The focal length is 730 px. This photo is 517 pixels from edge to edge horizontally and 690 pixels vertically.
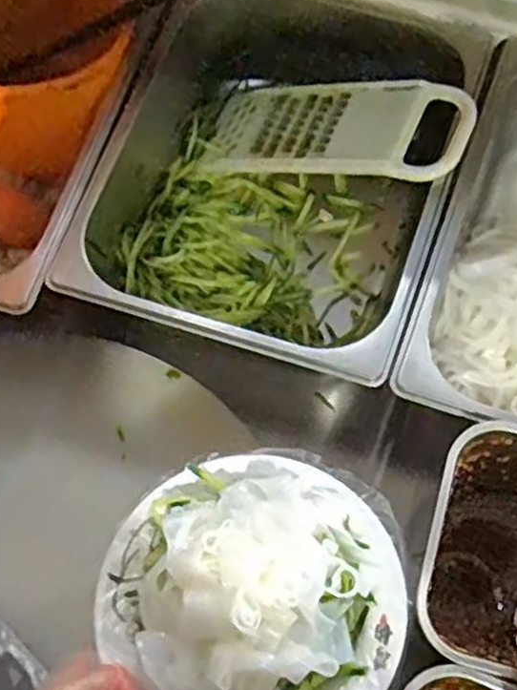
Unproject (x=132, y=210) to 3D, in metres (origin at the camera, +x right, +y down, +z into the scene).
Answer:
(-0.105, -0.110, 0.647)

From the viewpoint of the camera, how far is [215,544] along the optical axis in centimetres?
41.1

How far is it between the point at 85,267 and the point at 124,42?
19.2 centimetres

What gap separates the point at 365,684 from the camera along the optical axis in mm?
423

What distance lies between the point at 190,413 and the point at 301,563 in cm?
23.6

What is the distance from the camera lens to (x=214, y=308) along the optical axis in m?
0.623

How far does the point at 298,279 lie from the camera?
653 mm

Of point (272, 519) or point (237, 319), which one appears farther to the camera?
point (237, 319)

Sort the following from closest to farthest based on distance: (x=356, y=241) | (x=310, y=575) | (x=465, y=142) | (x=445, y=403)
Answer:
(x=310, y=575), (x=445, y=403), (x=465, y=142), (x=356, y=241)

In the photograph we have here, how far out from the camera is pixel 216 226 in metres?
0.673

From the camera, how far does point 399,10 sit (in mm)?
649

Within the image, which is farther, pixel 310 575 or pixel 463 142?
pixel 463 142

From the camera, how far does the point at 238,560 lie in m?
0.404

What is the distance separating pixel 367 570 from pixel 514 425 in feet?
0.452

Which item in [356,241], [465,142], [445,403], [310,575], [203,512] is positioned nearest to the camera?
[310,575]

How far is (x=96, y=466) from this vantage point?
60.2 centimetres

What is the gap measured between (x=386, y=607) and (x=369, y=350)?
0.178 meters

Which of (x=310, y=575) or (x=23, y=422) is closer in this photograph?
(x=310, y=575)

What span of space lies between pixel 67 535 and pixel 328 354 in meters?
0.261

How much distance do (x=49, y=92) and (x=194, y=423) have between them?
0.277 meters

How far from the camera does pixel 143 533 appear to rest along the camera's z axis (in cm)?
47.1

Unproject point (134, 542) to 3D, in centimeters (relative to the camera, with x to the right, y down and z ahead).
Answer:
(-8.0, 12.8, 46.7)

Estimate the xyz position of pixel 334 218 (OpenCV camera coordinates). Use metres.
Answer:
(0.069, -0.111, 0.673)
